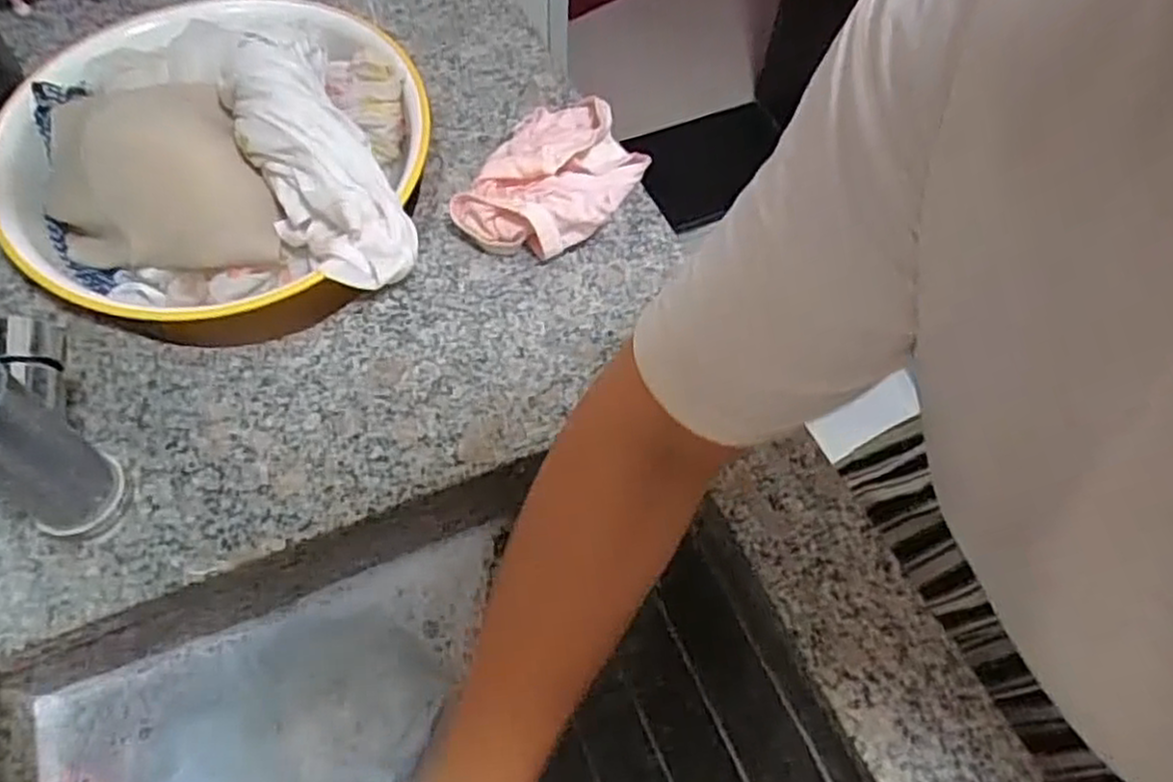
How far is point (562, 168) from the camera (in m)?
0.535
